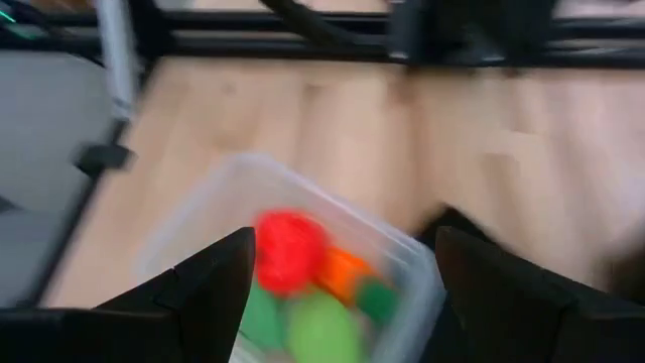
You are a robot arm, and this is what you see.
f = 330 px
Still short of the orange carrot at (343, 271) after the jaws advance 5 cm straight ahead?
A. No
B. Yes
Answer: B
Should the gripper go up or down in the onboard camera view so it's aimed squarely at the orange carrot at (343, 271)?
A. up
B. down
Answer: B
